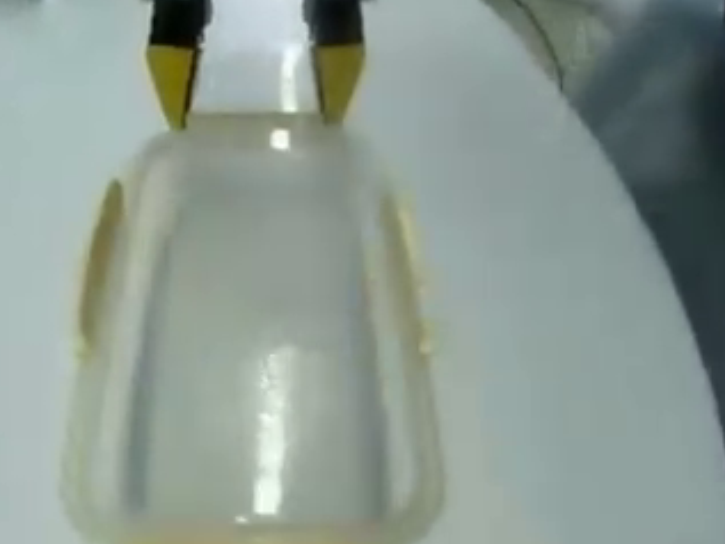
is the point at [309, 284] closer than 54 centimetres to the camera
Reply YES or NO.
YES
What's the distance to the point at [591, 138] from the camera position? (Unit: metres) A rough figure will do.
0.40 metres
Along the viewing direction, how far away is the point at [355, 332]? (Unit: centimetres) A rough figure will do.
21 centimetres
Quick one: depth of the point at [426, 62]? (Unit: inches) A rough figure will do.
17 inches
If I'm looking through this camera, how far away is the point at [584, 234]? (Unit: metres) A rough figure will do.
0.31 metres
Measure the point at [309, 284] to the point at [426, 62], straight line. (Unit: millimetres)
301 millimetres
